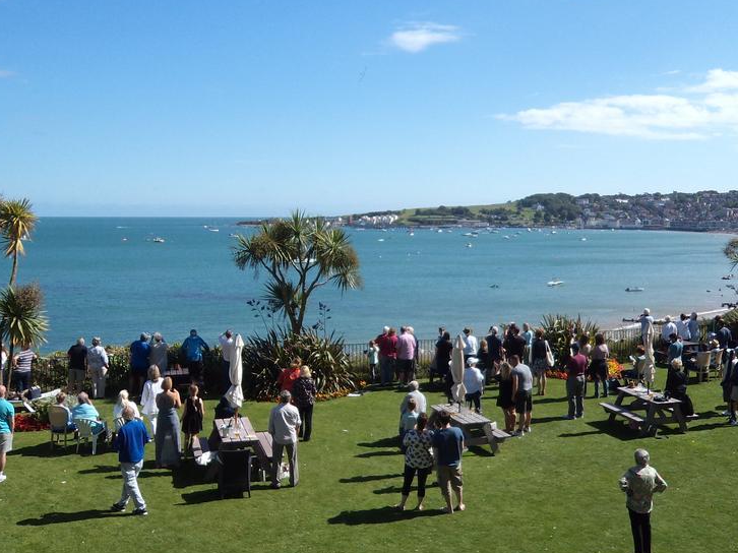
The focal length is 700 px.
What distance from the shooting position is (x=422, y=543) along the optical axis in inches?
332

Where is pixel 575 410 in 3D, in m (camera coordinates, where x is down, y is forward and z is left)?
(2.70, 14.17, -4.18)

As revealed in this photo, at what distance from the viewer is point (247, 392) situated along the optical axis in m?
16.7

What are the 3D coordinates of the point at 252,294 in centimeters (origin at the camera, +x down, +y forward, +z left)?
(176, 6964, 1155)

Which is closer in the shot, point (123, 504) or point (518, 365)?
point (123, 504)

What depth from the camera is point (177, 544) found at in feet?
27.9

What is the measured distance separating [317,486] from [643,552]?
467 centimetres

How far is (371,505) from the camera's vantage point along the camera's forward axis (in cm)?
969

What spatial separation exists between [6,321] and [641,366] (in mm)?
14120

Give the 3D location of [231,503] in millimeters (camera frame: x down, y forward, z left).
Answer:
(3156, 9935, 1913)

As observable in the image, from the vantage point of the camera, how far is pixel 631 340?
21.3 metres

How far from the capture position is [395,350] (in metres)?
17.6

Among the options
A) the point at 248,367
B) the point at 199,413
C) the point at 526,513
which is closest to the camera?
the point at 526,513

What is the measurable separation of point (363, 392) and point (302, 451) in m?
5.02

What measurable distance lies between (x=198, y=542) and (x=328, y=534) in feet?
5.09

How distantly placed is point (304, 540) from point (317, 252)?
431 inches

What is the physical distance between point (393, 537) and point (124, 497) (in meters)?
3.67

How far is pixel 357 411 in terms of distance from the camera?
15.2 m

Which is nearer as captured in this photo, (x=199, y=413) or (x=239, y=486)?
(x=239, y=486)

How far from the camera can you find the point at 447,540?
8.51 metres

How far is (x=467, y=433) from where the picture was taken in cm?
1212

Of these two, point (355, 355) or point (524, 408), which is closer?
point (524, 408)

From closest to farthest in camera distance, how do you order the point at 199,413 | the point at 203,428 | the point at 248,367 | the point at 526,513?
the point at 526,513 < the point at 199,413 < the point at 203,428 < the point at 248,367
